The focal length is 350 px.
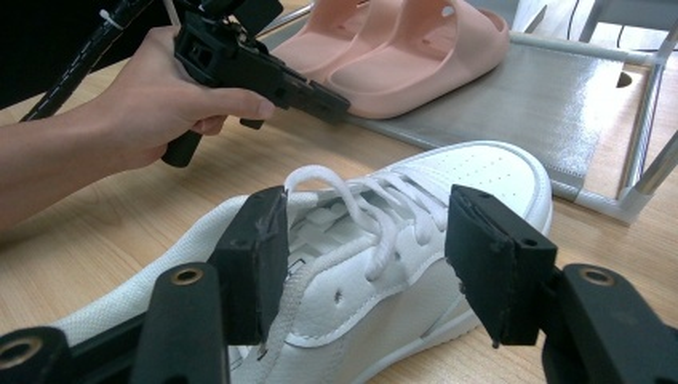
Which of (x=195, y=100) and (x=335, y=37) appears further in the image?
(x=335, y=37)

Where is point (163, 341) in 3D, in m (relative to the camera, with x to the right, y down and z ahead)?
(-0.025, 0.022, 0.051)

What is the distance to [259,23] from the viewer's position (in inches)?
9.11

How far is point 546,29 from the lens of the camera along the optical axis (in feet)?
6.17

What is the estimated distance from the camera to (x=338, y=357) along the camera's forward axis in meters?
0.11

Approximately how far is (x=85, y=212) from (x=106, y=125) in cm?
9.7

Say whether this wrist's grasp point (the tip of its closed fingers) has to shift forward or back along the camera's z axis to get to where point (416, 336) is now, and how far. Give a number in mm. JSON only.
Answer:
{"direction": "forward", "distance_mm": 43}

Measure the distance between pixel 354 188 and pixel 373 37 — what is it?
0.952ft

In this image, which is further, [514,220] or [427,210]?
[427,210]

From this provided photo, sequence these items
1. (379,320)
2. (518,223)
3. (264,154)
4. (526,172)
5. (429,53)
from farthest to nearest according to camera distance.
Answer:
(429,53) → (264,154) → (526,172) → (379,320) → (518,223)

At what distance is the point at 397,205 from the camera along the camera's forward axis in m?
0.15

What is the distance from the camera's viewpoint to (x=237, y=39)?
0.752 ft

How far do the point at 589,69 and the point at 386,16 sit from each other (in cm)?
22.7

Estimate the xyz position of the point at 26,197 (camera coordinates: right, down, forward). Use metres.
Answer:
(-0.204, 0.004, 0.226)

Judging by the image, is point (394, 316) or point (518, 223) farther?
point (394, 316)

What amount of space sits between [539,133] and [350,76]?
178 mm

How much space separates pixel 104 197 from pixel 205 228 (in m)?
0.23

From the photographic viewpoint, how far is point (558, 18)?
1.97 m

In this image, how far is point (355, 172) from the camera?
0.29m

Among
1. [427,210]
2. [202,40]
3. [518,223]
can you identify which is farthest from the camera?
[202,40]

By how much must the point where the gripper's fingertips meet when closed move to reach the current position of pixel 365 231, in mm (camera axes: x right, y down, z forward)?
(2, 9, 26)

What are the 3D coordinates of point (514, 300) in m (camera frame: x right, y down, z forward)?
(0.037, 0.023, 0.072)

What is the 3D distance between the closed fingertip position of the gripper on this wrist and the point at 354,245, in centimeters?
1.3

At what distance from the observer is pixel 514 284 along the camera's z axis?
7.1cm

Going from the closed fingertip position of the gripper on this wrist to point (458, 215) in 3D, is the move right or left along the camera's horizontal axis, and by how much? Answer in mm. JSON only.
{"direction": "right", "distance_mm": 24}

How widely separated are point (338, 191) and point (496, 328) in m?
0.08

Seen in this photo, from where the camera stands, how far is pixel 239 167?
0.991 feet
